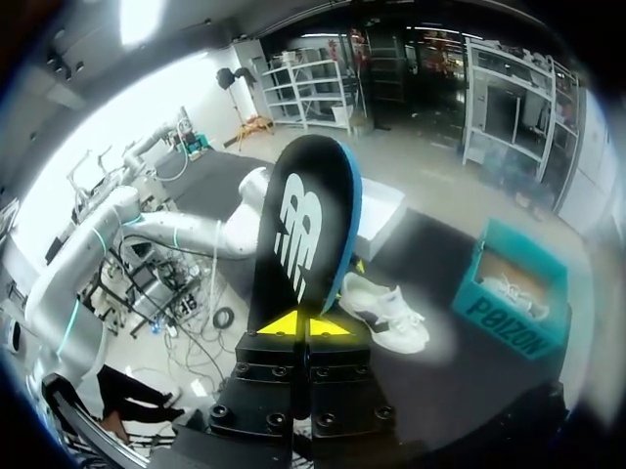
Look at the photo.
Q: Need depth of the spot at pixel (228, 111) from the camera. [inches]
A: ~150.4 inches
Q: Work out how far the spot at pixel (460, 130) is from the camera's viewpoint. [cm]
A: ~271.0 centimeters
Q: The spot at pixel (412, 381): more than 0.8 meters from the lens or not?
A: No
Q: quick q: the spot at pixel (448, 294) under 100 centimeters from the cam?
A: Yes
